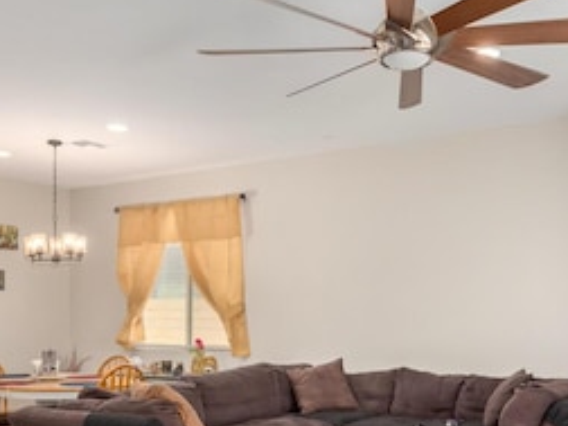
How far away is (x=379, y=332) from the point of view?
584cm

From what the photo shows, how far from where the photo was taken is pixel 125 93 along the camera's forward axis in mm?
4713

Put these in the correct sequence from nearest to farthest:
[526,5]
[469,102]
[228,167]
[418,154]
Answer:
1. [526,5]
2. [469,102]
3. [418,154]
4. [228,167]

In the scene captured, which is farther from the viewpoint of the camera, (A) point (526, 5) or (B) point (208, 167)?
(B) point (208, 167)

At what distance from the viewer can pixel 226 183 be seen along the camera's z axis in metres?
7.01

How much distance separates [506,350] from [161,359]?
3.65 metres

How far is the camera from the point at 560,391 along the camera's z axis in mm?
4234

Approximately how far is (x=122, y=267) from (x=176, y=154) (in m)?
1.74

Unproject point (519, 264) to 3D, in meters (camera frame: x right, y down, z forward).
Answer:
(1.78, 0.40, 5.19)

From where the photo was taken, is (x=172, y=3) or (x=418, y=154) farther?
(x=418, y=154)

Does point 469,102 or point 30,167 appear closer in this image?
point 469,102

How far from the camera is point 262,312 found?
259 inches

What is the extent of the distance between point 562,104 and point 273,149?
246 cm

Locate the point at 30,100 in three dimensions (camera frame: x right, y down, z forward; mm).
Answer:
(-1663, -715, 4877)

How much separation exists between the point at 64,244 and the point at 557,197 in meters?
4.06

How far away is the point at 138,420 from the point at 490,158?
11.2ft

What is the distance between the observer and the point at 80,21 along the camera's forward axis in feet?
11.8

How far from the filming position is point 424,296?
18.4ft

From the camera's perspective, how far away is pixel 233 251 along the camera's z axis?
677 centimetres

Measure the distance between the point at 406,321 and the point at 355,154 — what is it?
5.02 feet

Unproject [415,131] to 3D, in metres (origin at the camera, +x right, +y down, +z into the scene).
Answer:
(1.05, -0.62, 5.63)

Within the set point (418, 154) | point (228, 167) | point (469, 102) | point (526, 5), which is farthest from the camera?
point (228, 167)

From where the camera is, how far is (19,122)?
5.46 meters
